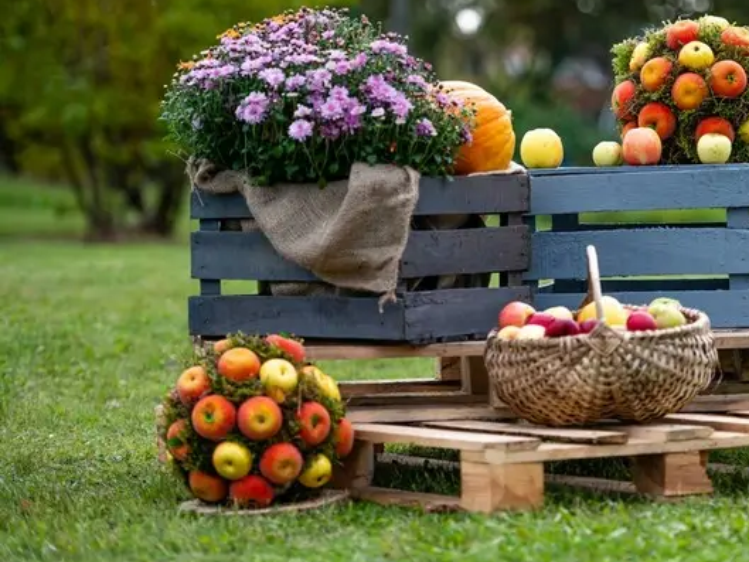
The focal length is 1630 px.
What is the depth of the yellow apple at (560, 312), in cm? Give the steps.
Edges: (543, 312), (573, 314)
Actual size ≈ 10.8 cm
Size in pixels = √((573 − 543)² + (314 − 312)²) = 30 px
Distance = focal length × actual size / size in pixels = 1630 × 10.8 / 30 = 586.8 cm
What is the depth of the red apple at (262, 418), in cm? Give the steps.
Edges: (236, 418), (283, 418)
Actual size ≈ 15.4 cm
Size in pixels = 283 − 236 = 47 px
Distance = focal length × actual size / size in pixels = 1630 × 15.4 / 47 = 534.1 cm
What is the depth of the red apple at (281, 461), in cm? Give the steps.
Edges: (259, 463), (303, 463)
Actual size ≈ 14.7 cm
Size in pixels = 303 − 259 = 44 px
Distance = focal length × actual size / size in pixels = 1630 × 14.7 / 44 = 544.6 cm
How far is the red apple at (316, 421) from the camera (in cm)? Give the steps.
Edges: (314, 401), (314, 446)
Actual size ≈ 15.2 cm
Size in pixels = 446 − 401 = 45 px
Distance = focal length × actual size / size in pixels = 1630 × 15.2 / 45 = 550.6 cm
